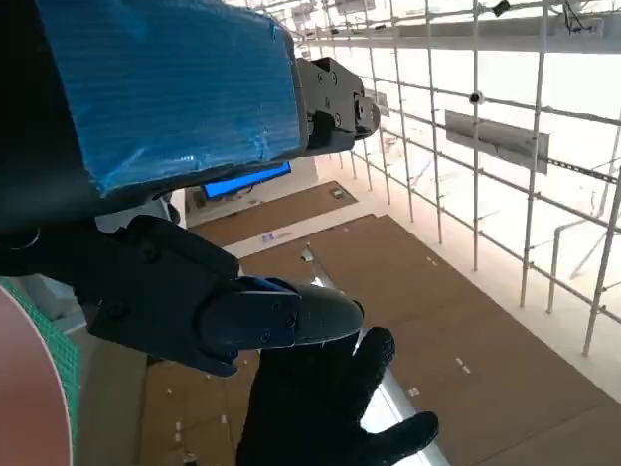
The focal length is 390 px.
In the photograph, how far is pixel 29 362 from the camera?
0.913ft

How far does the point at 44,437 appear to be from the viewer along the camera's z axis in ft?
0.908

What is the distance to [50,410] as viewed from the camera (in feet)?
0.932

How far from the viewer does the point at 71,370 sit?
1.661 ft
